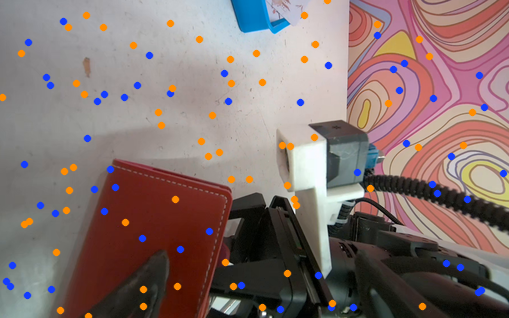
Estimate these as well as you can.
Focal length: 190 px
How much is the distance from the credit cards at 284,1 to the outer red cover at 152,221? 22.0cm
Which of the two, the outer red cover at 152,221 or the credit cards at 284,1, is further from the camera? the credit cards
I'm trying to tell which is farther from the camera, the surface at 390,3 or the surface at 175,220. the surface at 390,3
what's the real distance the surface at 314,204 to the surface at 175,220 7.6cm
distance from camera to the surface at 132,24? 12.4cm
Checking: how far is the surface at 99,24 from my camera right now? 11.1cm
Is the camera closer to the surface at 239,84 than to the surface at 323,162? no
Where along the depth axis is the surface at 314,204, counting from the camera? 10.7cm
